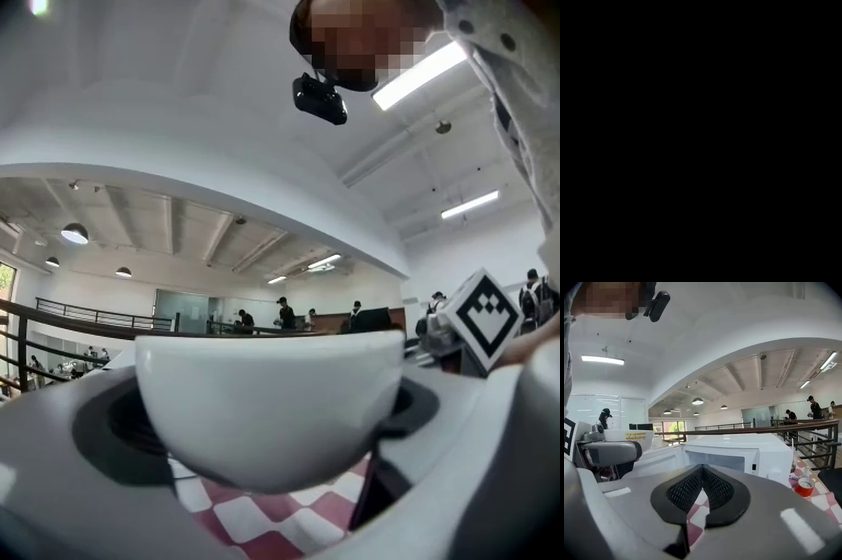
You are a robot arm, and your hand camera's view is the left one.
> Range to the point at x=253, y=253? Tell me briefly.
Roughly 4.97 meters.
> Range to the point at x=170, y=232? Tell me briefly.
Roughly 3.94 meters.
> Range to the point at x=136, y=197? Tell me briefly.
Roughly 2.67 meters.
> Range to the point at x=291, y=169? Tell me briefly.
Roughly 1.93 meters.
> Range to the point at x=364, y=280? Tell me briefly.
Roughly 4.89 meters.
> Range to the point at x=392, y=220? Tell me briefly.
Roughly 3.53 meters.
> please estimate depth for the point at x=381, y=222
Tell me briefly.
About 3.27 meters from the camera.
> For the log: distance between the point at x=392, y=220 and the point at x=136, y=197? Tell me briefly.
That's roughly 6.00 meters.
